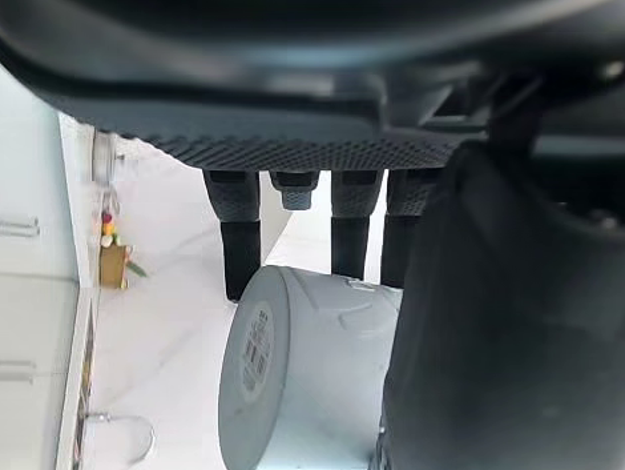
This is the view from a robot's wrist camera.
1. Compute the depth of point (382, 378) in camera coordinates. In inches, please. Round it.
3 inches
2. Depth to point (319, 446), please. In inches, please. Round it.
3 inches
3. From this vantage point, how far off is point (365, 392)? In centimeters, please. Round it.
9 centimeters
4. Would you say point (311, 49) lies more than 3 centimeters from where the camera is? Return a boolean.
true
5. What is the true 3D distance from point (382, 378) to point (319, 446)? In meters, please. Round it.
0.02 meters
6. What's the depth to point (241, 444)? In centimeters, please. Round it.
10 centimeters
